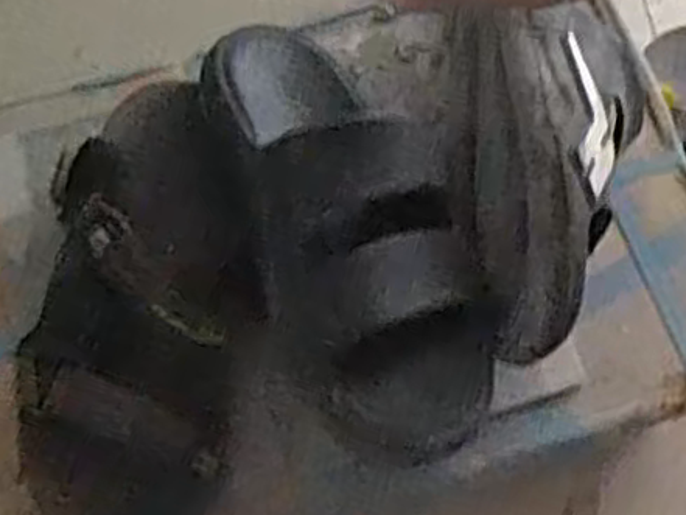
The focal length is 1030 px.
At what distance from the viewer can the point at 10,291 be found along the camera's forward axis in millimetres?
598

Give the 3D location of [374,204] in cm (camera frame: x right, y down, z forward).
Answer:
(1.5, -2.6, 50.4)

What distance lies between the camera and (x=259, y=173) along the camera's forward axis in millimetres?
534

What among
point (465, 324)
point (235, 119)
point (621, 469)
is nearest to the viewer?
point (465, 324)

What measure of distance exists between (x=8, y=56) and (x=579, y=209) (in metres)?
0.54

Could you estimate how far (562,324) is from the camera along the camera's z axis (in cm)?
51.8

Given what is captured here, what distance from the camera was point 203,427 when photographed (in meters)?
0.52

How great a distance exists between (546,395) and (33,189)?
0.32 m

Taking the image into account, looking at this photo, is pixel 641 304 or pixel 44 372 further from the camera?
pixel 641 304

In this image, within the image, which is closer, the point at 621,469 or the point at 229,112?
the point at 229,112

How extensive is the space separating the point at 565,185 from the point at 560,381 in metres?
0.13

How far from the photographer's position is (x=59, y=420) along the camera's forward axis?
517 millimetres

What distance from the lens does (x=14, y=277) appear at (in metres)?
0.60

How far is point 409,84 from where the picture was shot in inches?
25.08

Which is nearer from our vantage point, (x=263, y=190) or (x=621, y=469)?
(x=263, y=190)

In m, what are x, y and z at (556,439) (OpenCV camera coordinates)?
(0.121, 0.104, 0.585)

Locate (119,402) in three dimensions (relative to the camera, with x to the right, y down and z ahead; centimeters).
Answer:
(-11.3, 7.3, 52.1)

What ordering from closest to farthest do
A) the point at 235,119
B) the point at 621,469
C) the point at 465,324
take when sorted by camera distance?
the point at 465,324
the point at 235,119
the point at 621,469

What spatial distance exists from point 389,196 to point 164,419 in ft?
0.53

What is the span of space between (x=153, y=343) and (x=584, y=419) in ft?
0.81

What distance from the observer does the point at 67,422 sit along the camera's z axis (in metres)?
0.52

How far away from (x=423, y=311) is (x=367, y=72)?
0.20 metres

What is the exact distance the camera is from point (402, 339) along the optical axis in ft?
1.63
